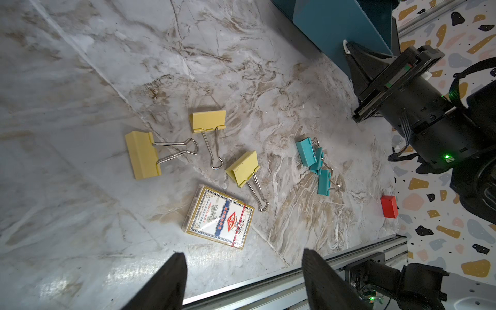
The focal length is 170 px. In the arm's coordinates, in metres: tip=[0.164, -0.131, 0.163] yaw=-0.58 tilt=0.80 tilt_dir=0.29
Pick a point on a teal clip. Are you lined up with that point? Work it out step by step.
Teal clip: at (303, 145)
Spot straight below the gripper: (177, 215)
Error right in the image: about 0.225 m
Error up in the image: about 0.105 m
Image right, in the arm's axes = (cos(yaw), sin(yaw)) = (cos(-0.58), sin(-0.58)) = (0.836, -0.548)
Image up, in the arm's axes = (-sin(yaw), cos(yaw)) = (0.548, 0.836)
Move = error right * image right + error up * image up = 0.225 * (0.836, -0.548) + 0.105 * (0.548, 0.836) = (0.246, -0.036) m
New position = tip + move = (0.164, -0.131) + (0.246, -0.036) = (0.410, -0.167) m
Length of the move = sqrt(0.246^2 + (-0.036)^2) = 0.249 m
Lined up (within 0.02 m)? 0.249 >= 0.02, so no
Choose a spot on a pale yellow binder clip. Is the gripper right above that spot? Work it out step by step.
Pale yellow binder clip: at (245, 166)
Spot straight below the gripper: (177, 215)
Error right in the image: about 0.091 m
Error up in the image: about 0.062 m
Image right, in the arm's axes = (cos(yaw), sin(yaw)) = (cos(-0.58), sin(-0.58)) = (0.836, -0.548)
Image up, in the arm's axes = (-sin(yaw), cos(yaw)) = (0.548, 0.836)
Move = error right * image right + error up * image up = 0.091 * (0.836, -0.548) + 0.062 * (0.548, 0.836) = (0.110, 0.002) m
New position = tip + move = (0.164, -0.131) + (0.110, 0.002) = (0.274, -0.129) m
Length of the move = sqrt(0.110^2 + 0.002^2) = 0.110 m
Lined up (within 0.02 m)? 0.110 >= 0.02, so no
